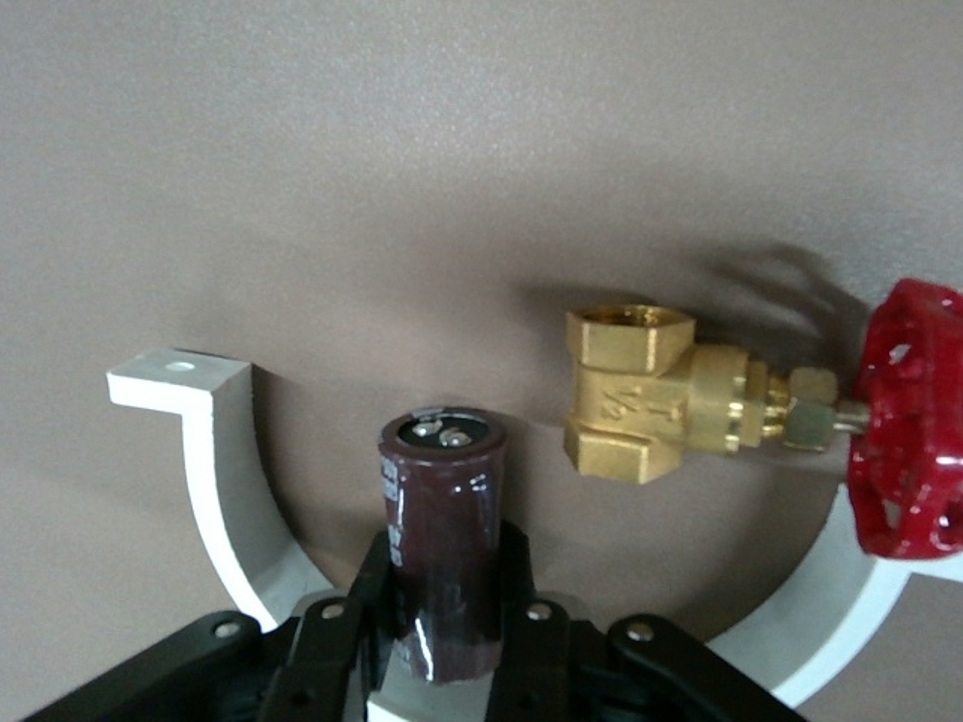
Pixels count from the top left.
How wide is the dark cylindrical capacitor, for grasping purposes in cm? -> 2.5 centimetres
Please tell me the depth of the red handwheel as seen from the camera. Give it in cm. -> 9.6 centimetres
